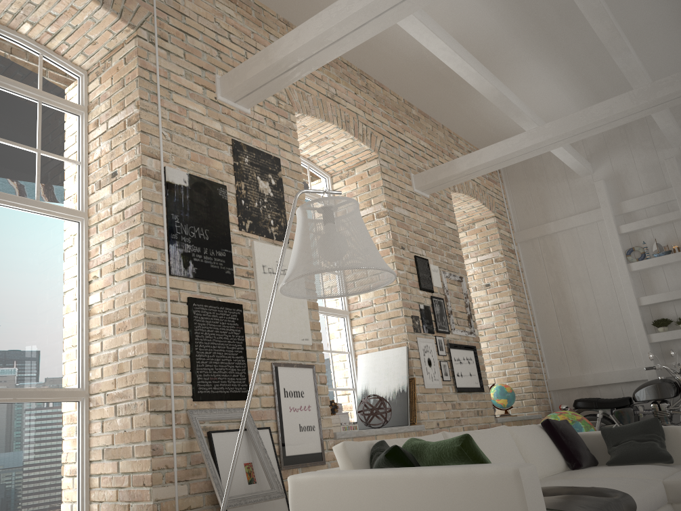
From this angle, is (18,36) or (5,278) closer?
(5,278)

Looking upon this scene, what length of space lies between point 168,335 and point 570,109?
7016mm

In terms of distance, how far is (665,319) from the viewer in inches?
330

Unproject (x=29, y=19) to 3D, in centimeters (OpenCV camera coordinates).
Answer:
(-218, -167, 400)

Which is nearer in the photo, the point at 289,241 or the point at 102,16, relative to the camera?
the point at 102,16

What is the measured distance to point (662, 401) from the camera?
8.02m

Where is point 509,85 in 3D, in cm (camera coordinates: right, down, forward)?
(208, -212, 787)

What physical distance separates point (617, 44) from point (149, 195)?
15.4 ft

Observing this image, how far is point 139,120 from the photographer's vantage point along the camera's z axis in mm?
4009

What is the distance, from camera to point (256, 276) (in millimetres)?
4519

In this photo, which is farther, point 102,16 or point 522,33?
point 522,33

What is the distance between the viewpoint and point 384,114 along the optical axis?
719 cm

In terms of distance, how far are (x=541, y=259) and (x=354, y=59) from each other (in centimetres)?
455

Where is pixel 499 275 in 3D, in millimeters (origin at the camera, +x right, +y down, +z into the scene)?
(2275, 293, 9122)

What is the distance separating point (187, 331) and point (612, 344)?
22.5 feet

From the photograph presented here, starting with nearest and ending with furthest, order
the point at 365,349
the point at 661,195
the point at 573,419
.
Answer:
the point at 365,349 → the point at 573,419 → the point at 661,195

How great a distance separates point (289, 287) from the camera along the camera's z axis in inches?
95.0

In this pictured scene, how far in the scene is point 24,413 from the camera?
3.50 m

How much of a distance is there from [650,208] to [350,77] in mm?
4760

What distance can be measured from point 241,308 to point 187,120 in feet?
4.77

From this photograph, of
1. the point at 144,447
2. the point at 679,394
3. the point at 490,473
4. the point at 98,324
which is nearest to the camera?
the point at 490,473

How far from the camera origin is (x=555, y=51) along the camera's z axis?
7.30m

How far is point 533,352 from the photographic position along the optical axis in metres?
9.03
